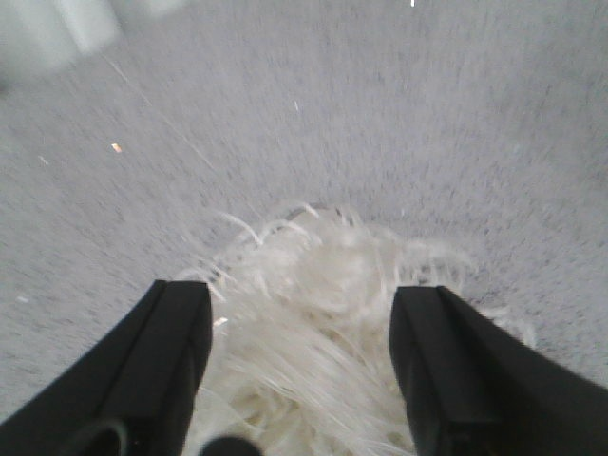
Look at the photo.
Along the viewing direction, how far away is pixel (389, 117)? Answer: About 15.5 inches.
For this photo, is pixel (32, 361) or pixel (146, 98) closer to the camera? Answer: The nearer one is pixel (32, 361).
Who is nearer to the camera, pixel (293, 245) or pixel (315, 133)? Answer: Pixel (293, 245) is closest.
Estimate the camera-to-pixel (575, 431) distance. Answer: Depth: 2.4 inches.
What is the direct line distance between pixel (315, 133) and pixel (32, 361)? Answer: I'd say 10.1 inches.
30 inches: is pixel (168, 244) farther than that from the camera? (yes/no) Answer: no
